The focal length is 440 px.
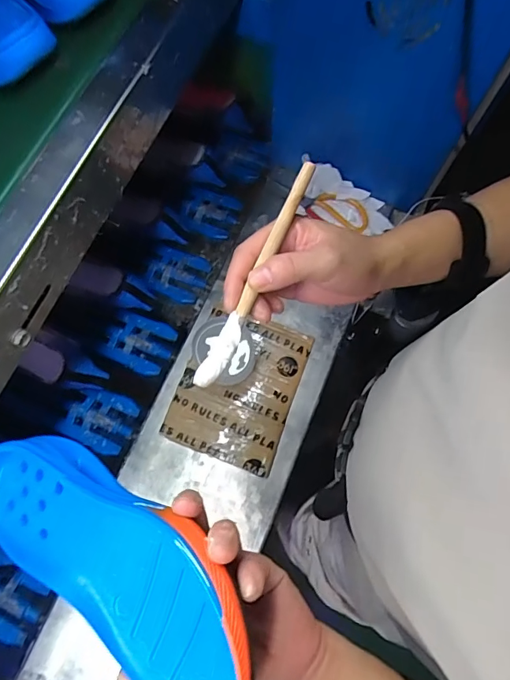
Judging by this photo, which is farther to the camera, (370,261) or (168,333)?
(168,333)

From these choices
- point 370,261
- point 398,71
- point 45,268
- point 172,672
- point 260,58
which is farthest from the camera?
point 260,58

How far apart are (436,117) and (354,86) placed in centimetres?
17.6

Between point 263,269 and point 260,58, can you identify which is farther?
point 260,58

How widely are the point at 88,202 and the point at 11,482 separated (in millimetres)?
248

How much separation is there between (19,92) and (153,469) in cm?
51.9

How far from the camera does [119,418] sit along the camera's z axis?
29.27 inches

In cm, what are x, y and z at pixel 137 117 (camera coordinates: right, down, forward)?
(-11.6, -21.9, 42.2)

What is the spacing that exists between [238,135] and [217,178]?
16.3 cm

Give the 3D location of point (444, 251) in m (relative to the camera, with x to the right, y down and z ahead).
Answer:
(0.157, -0.074, 0.363)

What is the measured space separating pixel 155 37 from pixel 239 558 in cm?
46.1

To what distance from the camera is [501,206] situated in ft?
1.179

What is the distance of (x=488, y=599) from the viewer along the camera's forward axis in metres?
0.242

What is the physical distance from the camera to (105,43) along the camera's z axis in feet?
1.347

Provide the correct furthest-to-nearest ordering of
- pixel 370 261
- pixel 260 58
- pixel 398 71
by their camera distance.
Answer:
1. pixel 260 58
2. pixel 398 71
3. pixel 370 261

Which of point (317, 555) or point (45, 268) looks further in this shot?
point (317, 555)

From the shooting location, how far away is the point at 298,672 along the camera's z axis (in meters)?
0.293

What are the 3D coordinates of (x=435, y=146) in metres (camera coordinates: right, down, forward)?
(0.323, -0.348, 0.776)

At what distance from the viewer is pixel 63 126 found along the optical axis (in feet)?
1.267

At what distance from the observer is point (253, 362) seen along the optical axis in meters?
0.717

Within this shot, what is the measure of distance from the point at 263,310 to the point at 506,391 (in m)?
0.167

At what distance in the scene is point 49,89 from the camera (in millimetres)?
399

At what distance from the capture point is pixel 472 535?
259 mm
